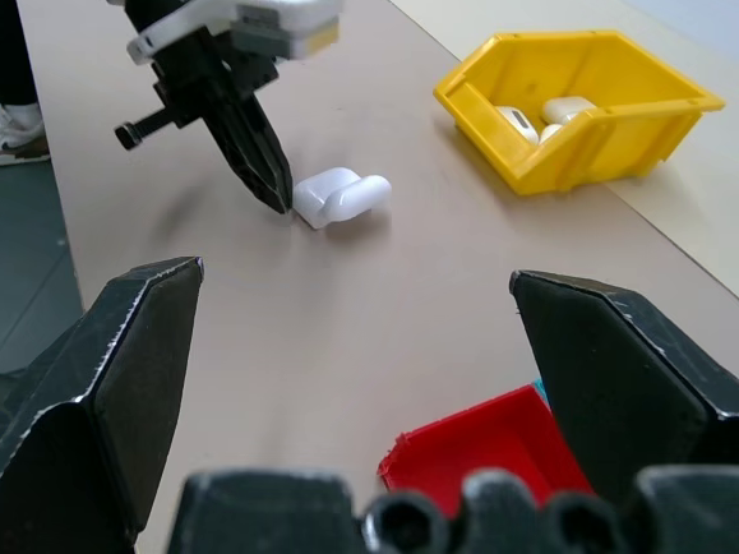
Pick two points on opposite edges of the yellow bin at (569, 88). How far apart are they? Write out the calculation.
True size ≈ 14.5 cm
Endpoints: (522, 34), (644, 175)
Size in pixels = √((644 − 522)² + (175 − 34)²) = 186 px
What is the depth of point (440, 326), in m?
0.27
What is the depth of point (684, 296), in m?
0.31
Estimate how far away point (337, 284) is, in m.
0.28
